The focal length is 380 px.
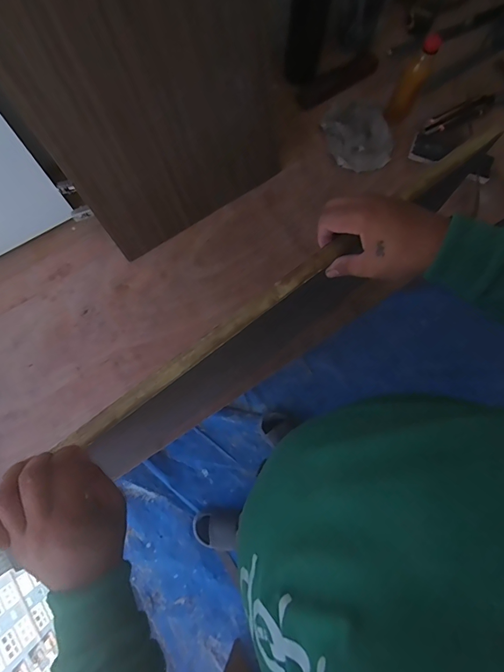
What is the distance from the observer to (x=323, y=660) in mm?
209

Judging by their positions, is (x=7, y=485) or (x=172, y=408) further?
(x=172, y=408)

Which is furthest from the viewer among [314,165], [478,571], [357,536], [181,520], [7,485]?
[181,520]

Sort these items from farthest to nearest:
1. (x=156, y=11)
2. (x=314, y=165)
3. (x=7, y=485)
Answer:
(x=314, y=165) → (x=156, y=11) → (x=7, y=485)

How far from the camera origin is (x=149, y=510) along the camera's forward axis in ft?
4.169

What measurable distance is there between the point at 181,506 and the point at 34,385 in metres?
0.749

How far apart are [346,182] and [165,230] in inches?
15.93

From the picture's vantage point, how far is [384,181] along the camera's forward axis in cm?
82.9

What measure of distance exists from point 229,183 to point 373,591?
0.719m

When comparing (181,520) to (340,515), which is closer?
(340,515)

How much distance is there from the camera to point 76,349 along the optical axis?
2.463 ft

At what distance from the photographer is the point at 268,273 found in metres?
0.790

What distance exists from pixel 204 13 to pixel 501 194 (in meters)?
0.658

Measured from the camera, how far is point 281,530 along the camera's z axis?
306 millimetres

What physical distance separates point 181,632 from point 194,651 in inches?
2.60

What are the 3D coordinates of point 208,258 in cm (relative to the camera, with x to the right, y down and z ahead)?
(-8.9, -16.0, 78.8)

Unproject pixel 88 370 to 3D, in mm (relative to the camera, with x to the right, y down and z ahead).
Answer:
(-319, 68, 743)

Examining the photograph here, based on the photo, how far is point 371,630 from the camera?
196 millimetres

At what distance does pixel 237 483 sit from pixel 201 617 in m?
0.420

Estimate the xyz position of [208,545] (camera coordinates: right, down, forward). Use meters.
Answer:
(-0.140, 0.669, 1.218)

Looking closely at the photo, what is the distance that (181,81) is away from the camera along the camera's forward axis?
0.577 metres

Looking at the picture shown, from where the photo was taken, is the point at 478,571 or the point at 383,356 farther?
the point at 383,356

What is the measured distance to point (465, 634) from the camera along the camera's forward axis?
16.5 centimetres
